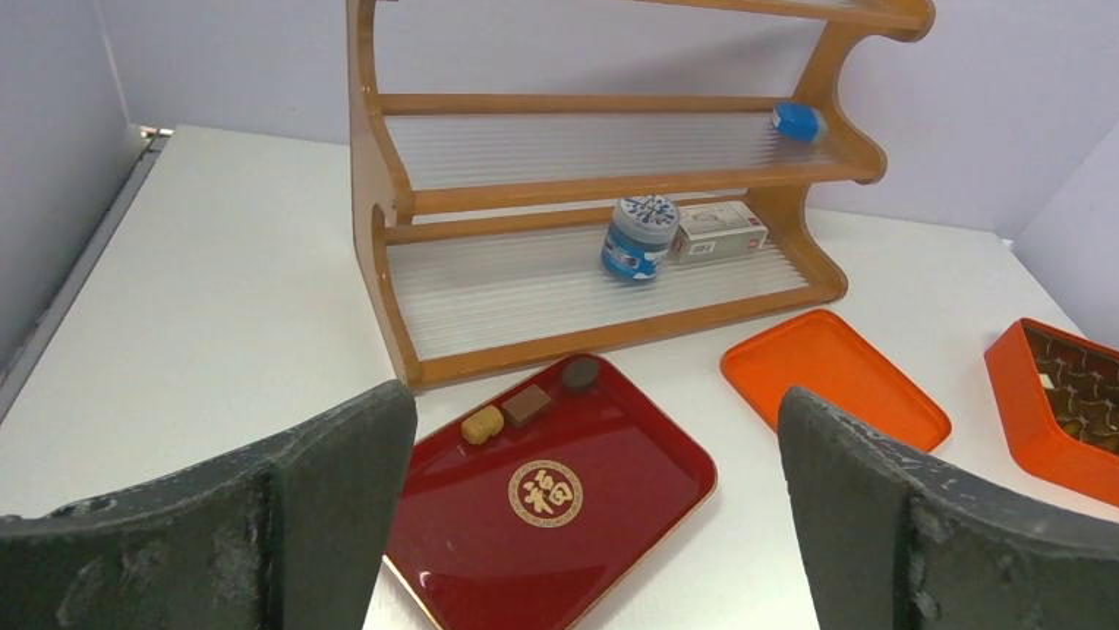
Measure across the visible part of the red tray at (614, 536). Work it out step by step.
True size ≈ 23.8 cm
Edge pixels: (422, 606), (642, 394)
Size in the image = √((642 − 422)² + (606 − 394)²) = 306 px
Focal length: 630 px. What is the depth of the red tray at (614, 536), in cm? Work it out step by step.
Distance from the camera = focal length × true size / size in the image = 630 × 23.8 / 306 = 49.0 cm
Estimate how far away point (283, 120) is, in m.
0.676
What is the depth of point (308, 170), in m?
0.660
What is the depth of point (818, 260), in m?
0.739
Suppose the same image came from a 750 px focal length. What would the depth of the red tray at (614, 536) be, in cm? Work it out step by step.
Distance from the camera = focal length × true size / size in the image = 750 × 23.8 / 306 = 58.3 cm
